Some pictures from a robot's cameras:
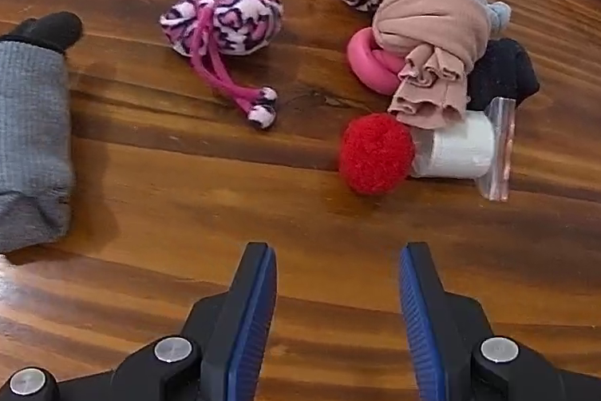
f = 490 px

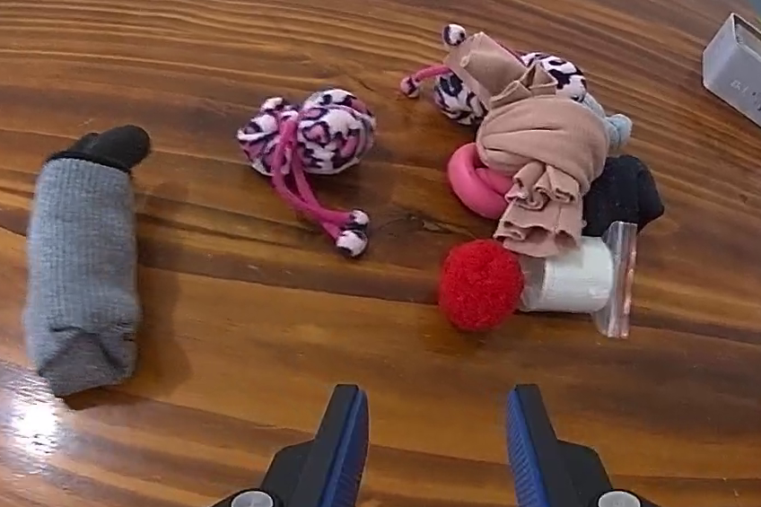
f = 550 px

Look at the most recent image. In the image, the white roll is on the right.
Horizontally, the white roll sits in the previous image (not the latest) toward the right.
